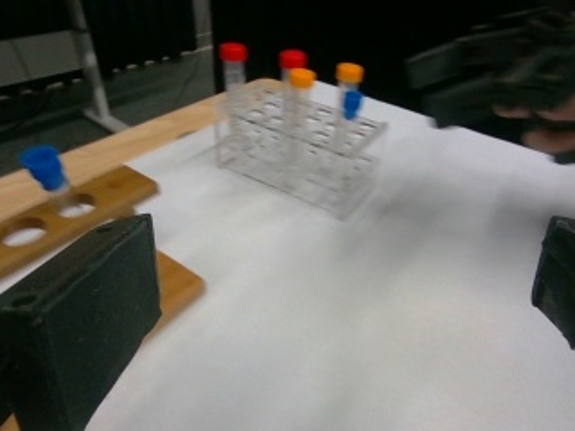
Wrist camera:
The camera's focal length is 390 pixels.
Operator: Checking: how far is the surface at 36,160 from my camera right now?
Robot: Approximately 20.2 cm.
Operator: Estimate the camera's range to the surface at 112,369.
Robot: Approximately 7.5 cm.
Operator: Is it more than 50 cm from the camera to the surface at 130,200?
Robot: No.
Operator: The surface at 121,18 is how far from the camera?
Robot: Approximately 211.3 cm.
